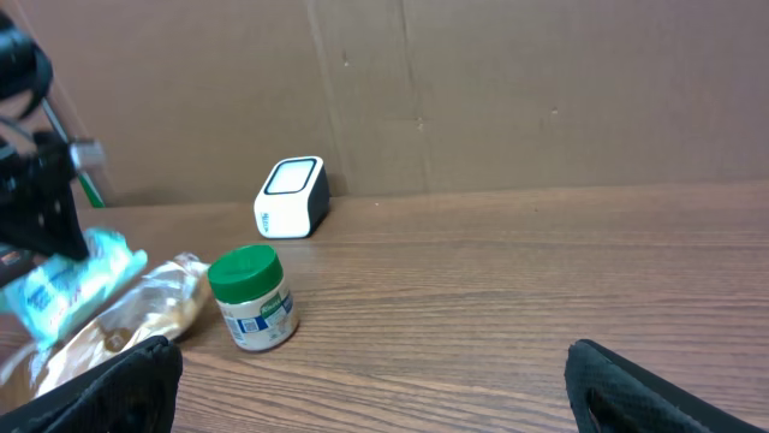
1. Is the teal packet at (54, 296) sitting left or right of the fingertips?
left
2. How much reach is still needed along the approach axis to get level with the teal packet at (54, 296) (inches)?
9
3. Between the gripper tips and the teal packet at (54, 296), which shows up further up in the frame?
the teal packet at (54, 296)
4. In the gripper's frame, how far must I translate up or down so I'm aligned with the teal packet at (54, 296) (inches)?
down: 6
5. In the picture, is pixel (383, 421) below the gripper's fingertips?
yes
